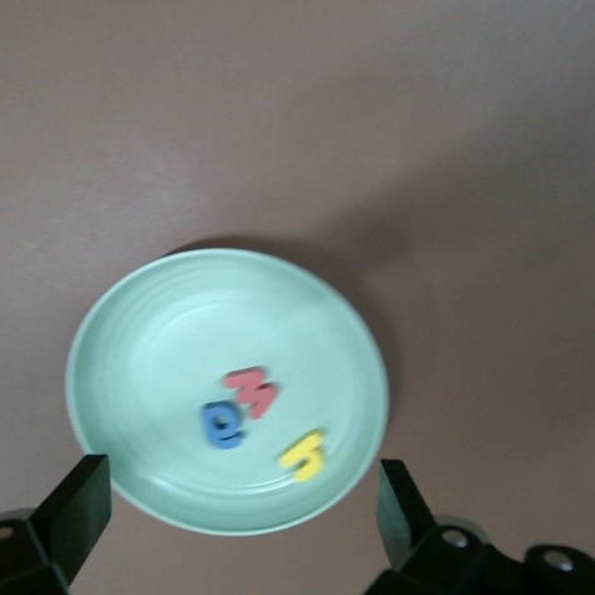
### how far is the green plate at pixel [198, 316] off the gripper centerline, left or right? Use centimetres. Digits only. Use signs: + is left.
3.9

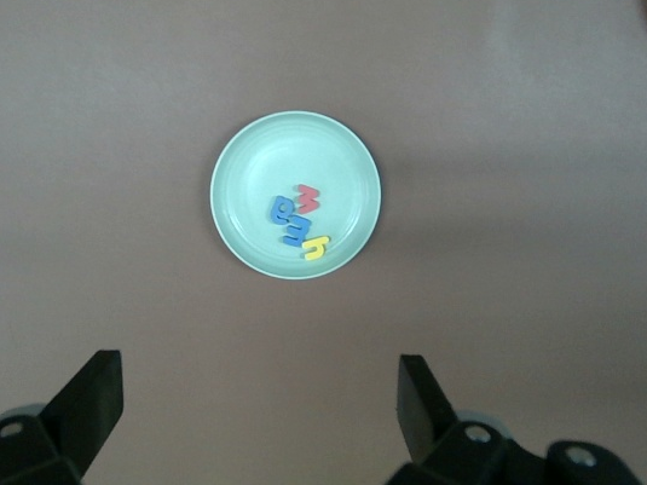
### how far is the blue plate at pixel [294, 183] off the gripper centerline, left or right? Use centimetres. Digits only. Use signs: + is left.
-1.3

